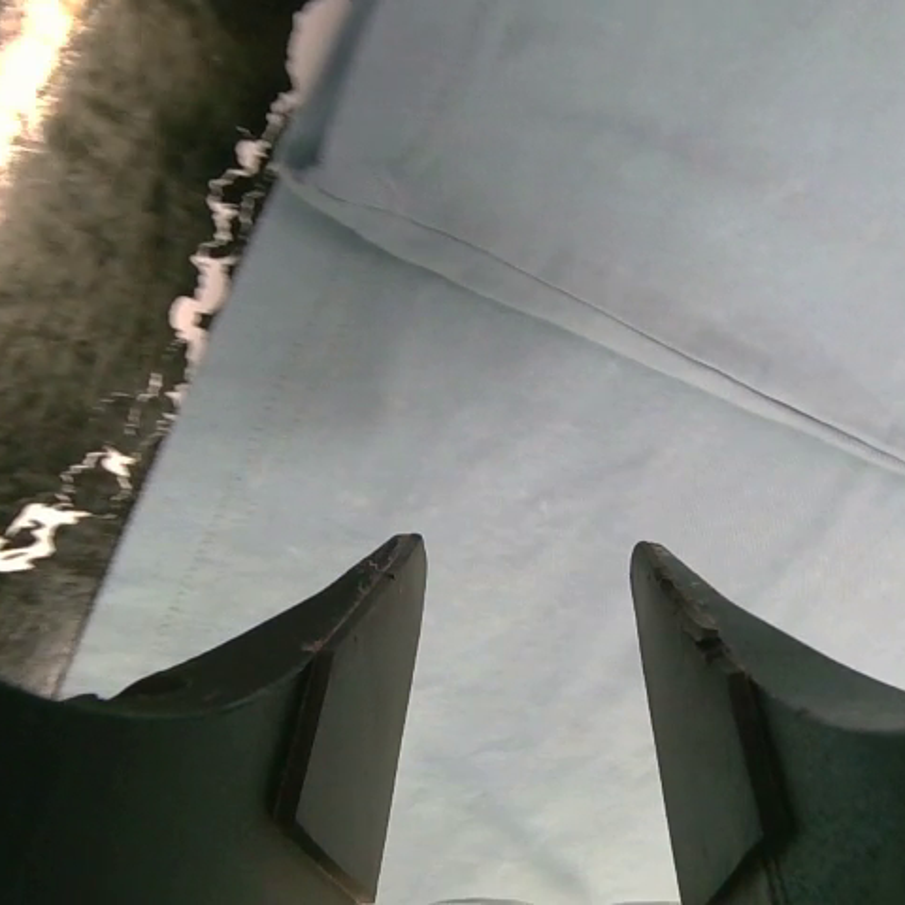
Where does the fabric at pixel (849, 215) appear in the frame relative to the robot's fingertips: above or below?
above
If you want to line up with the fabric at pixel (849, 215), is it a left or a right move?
right
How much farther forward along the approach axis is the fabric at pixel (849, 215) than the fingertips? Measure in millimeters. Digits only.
86
